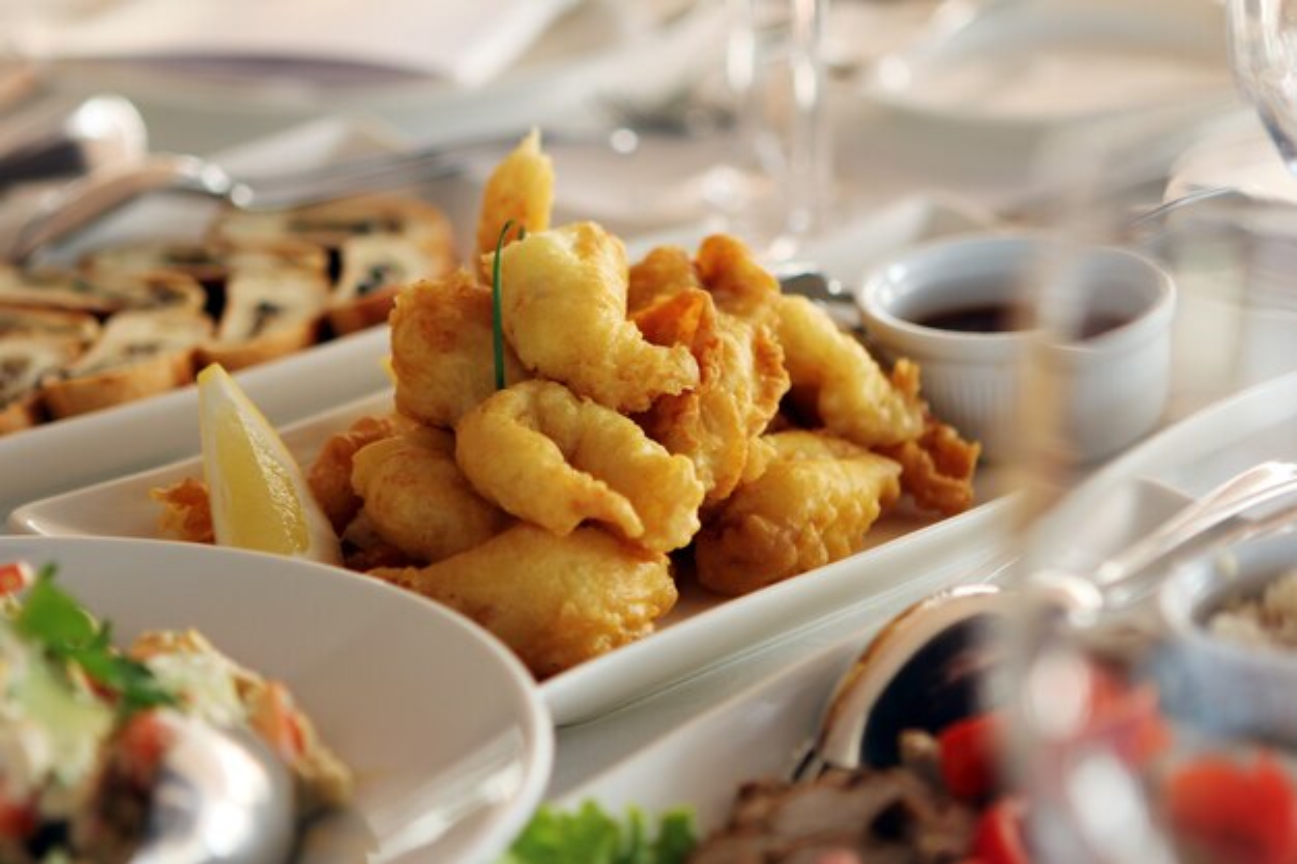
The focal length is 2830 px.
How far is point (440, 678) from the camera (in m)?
0.600
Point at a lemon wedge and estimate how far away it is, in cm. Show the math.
Position in the image: (255, 479)
Endpoints: (199, 373), (313, 560)
Size in pixels = √((313 − 199)² + (560 − 373)²) = 219 px
Actual size ≈ 5.4 cm
Depth = focal length × actual size ÷ size in pixels = 2830 × 5.4 ÷ 219 = 69.8 cm
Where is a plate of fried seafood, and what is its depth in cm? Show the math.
Position in the image: (608, 456)
Endpoints: (27, 506), (972, 465)
Size in pixels = √((972 − 27)² + (506 − 465)²) = 946 px
Actual size ≈ 22.8 cm
Depth = focal length × actual size ÷ size in pixels = 2830 × 22.8 ÷ 946 = 68.2 cm
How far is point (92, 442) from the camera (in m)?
0.770
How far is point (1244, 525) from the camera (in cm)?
57.9
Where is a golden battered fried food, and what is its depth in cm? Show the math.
Position in the image: (552, 593)
Endpoints: (373, 574), (674, 601)
Size in pixels = √((674 − 373)² + (601 − 574)²) = 302 px
Actual size ≈ 6.9 cm
Depth = focal length × actual size ÷ size in pixels = 2830 × 6.9 ÷ 302 = 64.7 cm
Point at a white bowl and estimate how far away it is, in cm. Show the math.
Position in the image: (997, 359)
Endpoints: (856, 297), (1167, 371)
Size in pixels = √((1167 − 856)² + (371 − 297)²) = 320 px
Actual size ≈ 8.5 cm
Depth = focal length × actual size ÷ size in pixels = 2830 × 8.5 ÷ 320 = 75.2 cm
